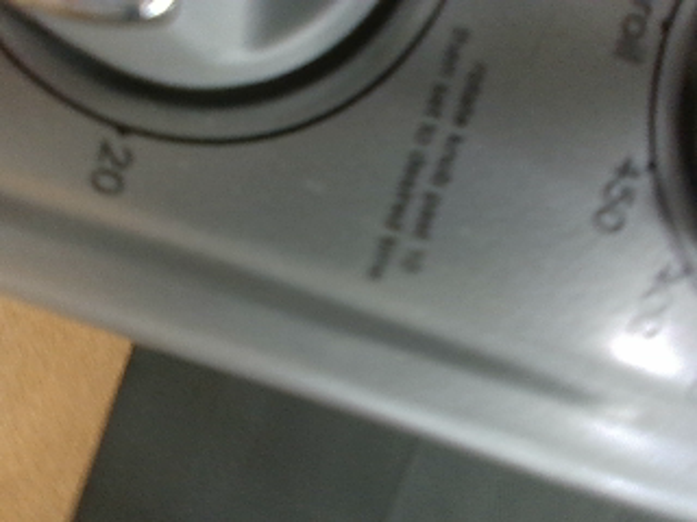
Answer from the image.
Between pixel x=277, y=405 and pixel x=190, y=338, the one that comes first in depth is pixel x=190, y=338.
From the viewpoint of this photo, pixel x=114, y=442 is four hundred thirty-nine millimetres away.
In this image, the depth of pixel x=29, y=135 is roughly fifty-four millimetres.
